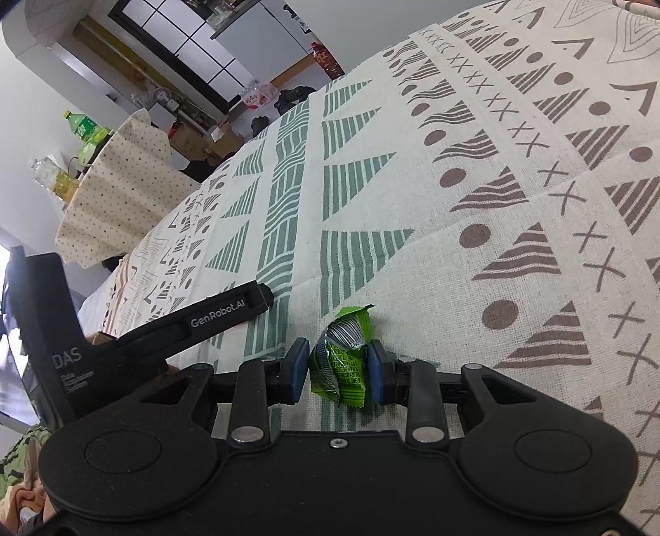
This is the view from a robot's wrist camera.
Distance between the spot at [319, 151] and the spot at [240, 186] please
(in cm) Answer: ~14.6cm
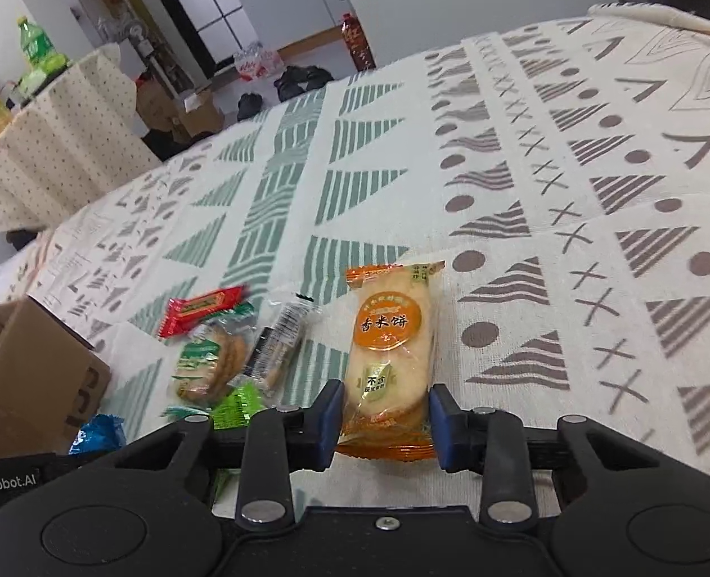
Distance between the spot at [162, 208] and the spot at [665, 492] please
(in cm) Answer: ~51.5cm
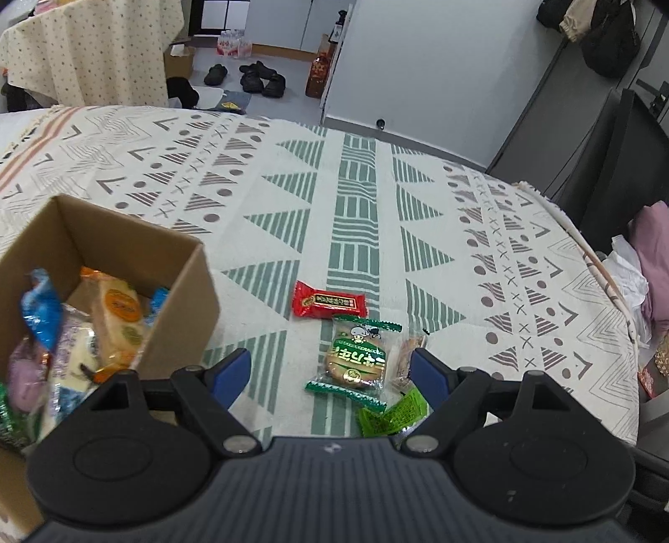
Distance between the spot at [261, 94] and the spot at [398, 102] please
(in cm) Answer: ~75.0cm
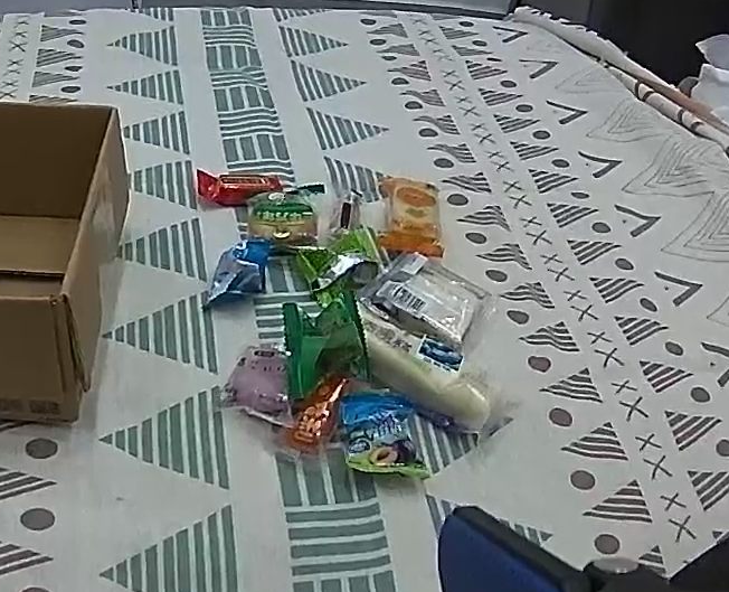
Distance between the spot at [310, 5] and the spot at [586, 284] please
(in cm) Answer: ~140.4cm
